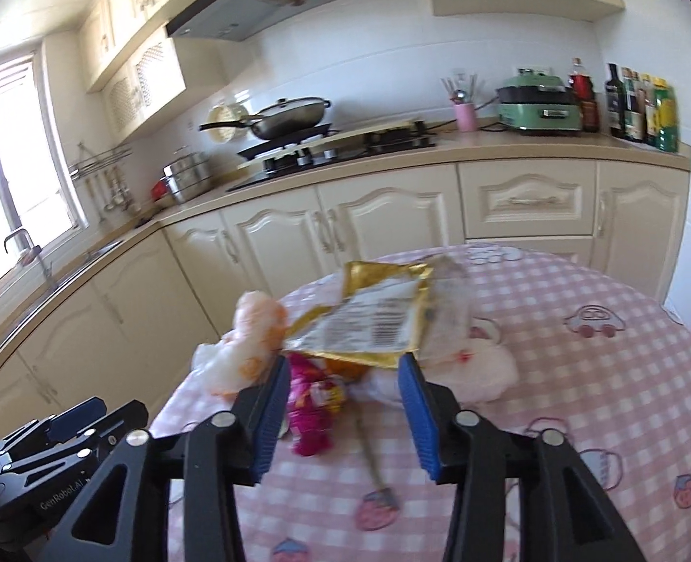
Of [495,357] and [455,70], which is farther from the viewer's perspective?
[455,70]

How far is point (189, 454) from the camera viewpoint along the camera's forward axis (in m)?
0.058

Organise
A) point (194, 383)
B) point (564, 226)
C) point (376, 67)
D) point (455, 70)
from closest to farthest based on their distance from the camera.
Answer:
point (194, 383) < point (564, 226) < point (455, 70) < point (376, 67)

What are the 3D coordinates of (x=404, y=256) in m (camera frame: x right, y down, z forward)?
(0.083, -0.034, 0.414)

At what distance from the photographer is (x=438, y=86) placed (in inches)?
39.68

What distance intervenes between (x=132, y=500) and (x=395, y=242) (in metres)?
0.861

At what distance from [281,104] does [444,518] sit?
119.6 cm

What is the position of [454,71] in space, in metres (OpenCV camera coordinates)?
(0.447, -0.864, 0.946)

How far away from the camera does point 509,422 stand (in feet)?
0.565

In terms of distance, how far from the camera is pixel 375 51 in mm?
997

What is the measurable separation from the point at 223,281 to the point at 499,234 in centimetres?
105.8

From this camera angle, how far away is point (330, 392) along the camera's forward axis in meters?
0.215

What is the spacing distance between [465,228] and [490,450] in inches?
31.03

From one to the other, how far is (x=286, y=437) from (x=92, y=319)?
3.547 ft

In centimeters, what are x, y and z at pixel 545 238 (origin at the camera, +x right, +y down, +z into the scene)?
(55.5, -12.1, 69.1)

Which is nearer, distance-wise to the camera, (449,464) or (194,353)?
(449,464)

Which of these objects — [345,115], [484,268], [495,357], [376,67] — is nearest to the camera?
[495,357]

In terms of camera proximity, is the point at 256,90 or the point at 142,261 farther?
the point at 256,90

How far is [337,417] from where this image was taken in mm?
221

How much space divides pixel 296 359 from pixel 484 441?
0.630 feet

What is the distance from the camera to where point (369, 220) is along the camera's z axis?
84.8 centimetres

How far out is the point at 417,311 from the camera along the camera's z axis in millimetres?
186

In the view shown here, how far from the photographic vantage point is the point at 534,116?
2.063ft
